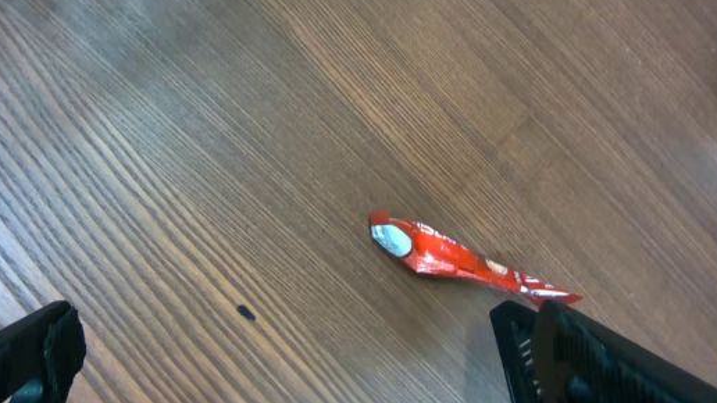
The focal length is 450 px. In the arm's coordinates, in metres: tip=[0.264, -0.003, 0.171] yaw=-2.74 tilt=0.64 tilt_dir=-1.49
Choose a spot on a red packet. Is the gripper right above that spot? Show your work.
Red packet: pixel (425, 249)
Spot straight below the gripper: (235, 264)
Error right in the image ≈ 0.121 m
Error up in the image ≈ 0.009 m
Image right, in the arm's axes = (cos(yaw), sin(yaw)) = (cos(-2.74), sin(-2.74)) = (-0.920, -0.391)
Image up, in the arm's axes = (-sin(yaw), cos(yaw)) = (0.391, -0.920)
Move = error right × image right + error up × image up = 0.121 × (-0.920, -0.391) + 0.009 × (0.391, -0.920) = (-0.108, -0.056) m
New position = tip + move = (0.264, -0.003) + (-0.108, -0.056) = (0.156, -0.059) m
Length of the move = √((-0.108)² + (-0.056)²) = 0.122 m
Lined up (within 0.02 m)? 0.122 ≥ 0.02, so no
